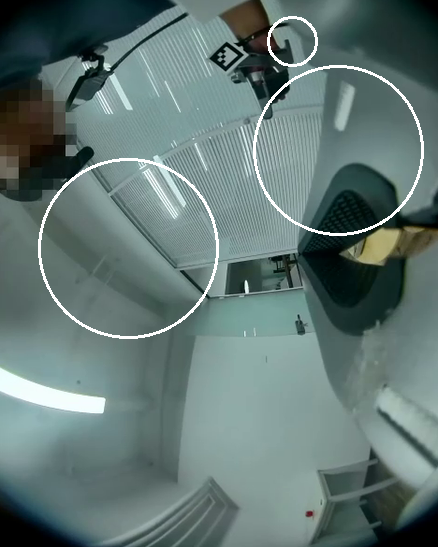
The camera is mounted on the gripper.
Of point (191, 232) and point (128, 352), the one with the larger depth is point (128, 352).
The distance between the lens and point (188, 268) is 1.70 meters.
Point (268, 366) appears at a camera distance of 1.59 meters.
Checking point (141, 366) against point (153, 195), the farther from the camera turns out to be point (141, 366).
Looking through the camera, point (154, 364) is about 2.26 meters away.
